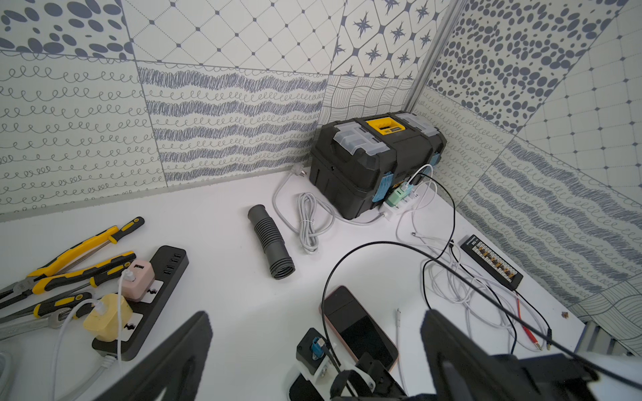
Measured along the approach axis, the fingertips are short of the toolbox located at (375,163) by 0.42 m.
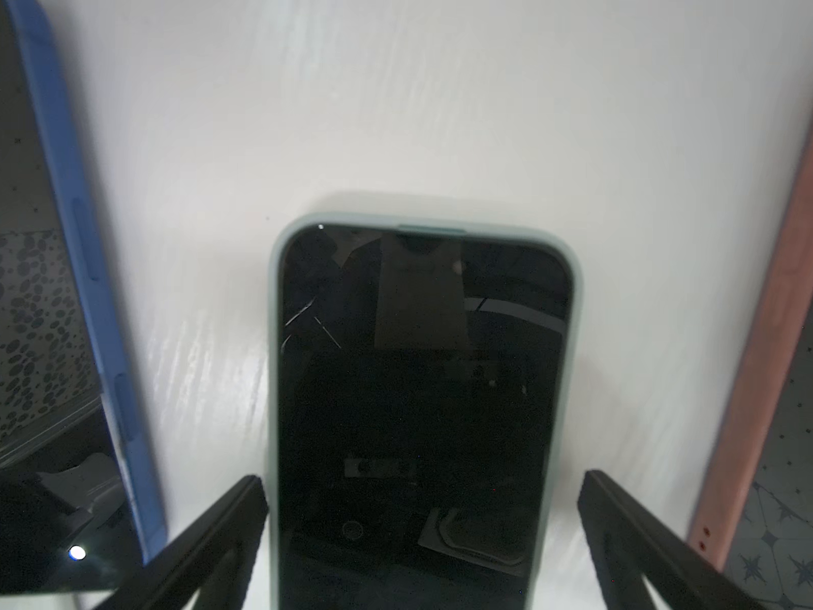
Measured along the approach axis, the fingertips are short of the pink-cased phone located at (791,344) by 0.01 m.
